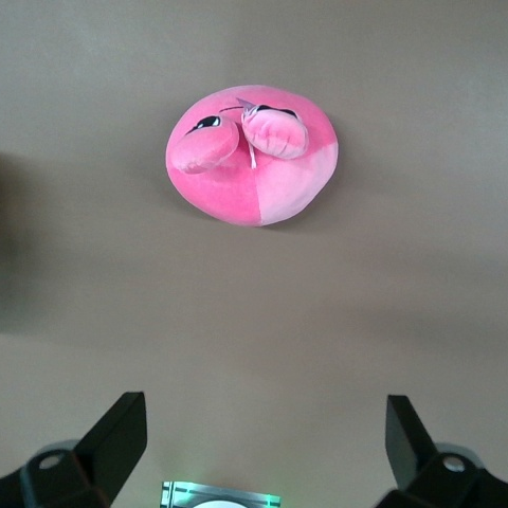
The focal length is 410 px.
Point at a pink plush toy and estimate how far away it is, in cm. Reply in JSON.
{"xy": [251, 152], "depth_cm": 36.3}
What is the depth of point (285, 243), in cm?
55.2
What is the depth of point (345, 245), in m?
0.553
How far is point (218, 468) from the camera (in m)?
0.659
